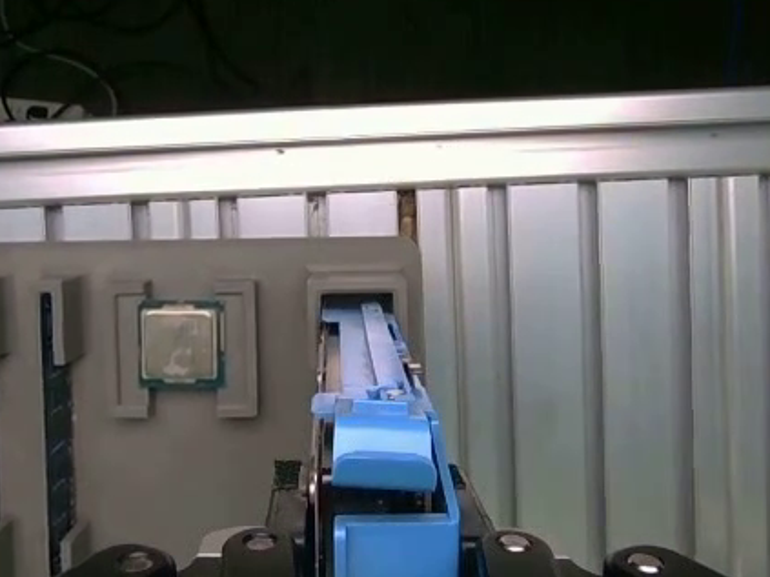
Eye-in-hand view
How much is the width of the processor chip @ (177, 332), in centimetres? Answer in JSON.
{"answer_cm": 3}
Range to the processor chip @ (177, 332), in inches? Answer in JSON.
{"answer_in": 12}
